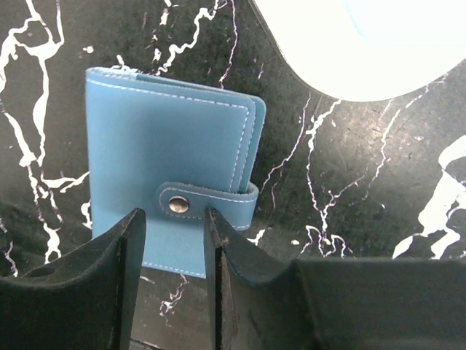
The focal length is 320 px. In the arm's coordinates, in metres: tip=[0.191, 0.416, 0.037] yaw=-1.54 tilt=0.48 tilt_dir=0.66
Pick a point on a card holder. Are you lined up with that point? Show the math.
Card holder: pixel (174, 130)
Where the gripper would land: (174, 212)
Error right in the image: about 0.001 m
Error up in the image: about 0.041 m
Image right, in the arm's axes = (cos(yaw), sin(yaw)) = (cos(-1.54), sin(-1.54)) = (0.031, -1.000)
Image up, in the arm's axes = (-sin(yaw), cos(yaw)) = (1.000, 0.031)
Move = error right * image right + error up * image up = 0.001 * (0.031, -1.000) + 0.041 * (1.000, 0.031) = (0.041, 0.000) m
New position = tip + move = (0.191, 0.416) + (0.041, 0.000) = (0.232, 0.416) m
Length of the move = sqrt(0.041^2 + 0.000^2) = 0.041 m
Lined up (within 0.02 m)? 0.041 >= 0.02, so no
